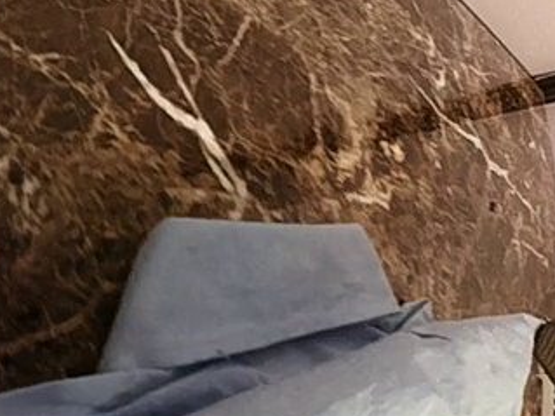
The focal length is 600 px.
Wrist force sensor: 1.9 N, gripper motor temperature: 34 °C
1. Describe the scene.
A piece of light blue fabric lies on a brown, marble-patterned surface with pale veins. Part of the fabric is flat and roughly trapezoid-shaped, while the part nearer the bottom is folded and creased. A dark, textured object is partly visible at the right edge.
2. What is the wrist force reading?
The wrist force sensor reads 1.9 N.
3. Depth estimate for the point near [251, 288], please.
roughly 20.1 centimeters
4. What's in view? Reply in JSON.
["light blue fabric", "brown marble-patterned surface", "dark textured object at the right edge"]
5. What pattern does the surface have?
Marble-like, with pale veins
